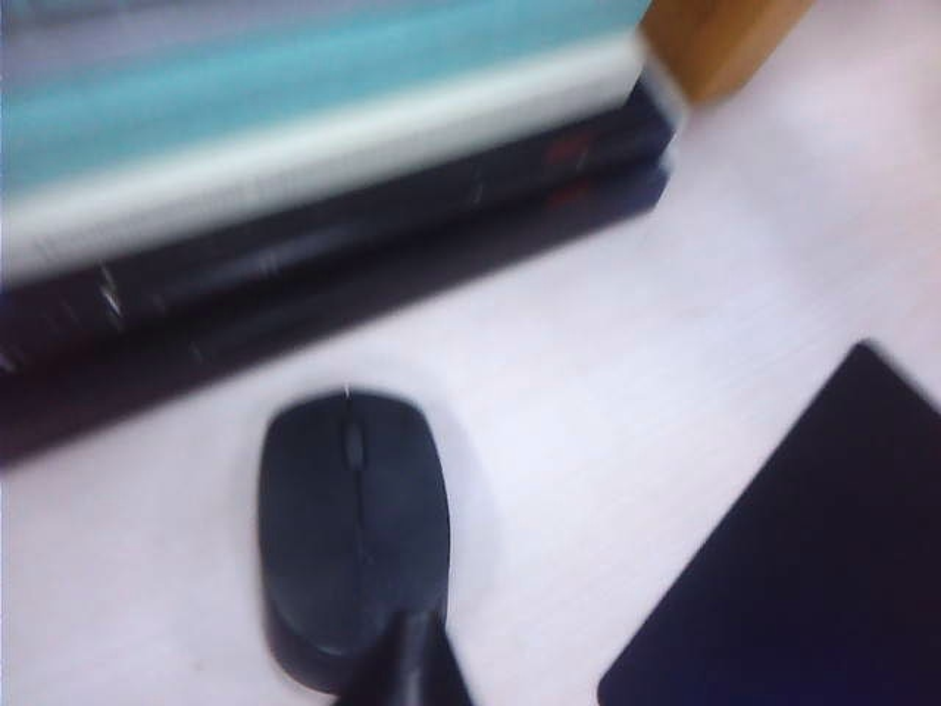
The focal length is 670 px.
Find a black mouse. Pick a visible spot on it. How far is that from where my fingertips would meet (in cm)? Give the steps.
Where the fingertips would meet: at (417, 622), depth: about 9.5 cm
Black mouse: at (355, 536), depth: about 20.3 cm
Ahead = object depth - fingertip depth = 20.3 - 9.5 = 10.8 cm
Right of the fingertips: about -3.0 cm
Down from the fingertips: about 1.7 cm
Distance = sqrt(ahead^2 + right^2 + down^2) = sqrt(10.8^2 + (-3.0)^2 + 1.7^2) = 11.3 cm
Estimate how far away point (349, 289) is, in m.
0.239
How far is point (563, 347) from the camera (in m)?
0.281
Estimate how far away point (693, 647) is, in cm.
25.0
